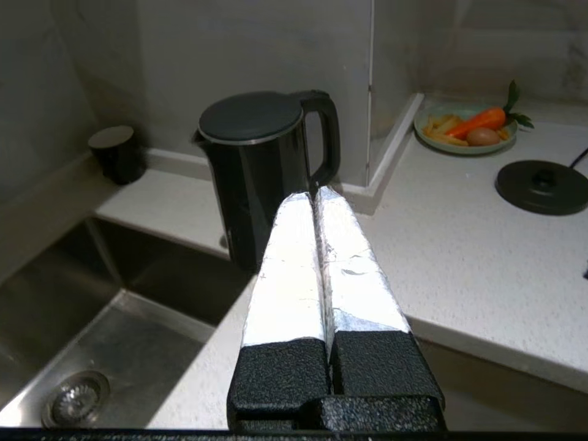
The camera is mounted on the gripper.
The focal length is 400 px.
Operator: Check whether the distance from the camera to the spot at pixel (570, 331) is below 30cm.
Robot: no
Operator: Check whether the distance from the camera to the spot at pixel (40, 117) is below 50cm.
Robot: no
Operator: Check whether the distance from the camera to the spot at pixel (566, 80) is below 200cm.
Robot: yes
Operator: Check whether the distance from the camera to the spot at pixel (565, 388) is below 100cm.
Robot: yes
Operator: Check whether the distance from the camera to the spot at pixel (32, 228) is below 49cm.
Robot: no
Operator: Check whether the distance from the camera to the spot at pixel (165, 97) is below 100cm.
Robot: yes
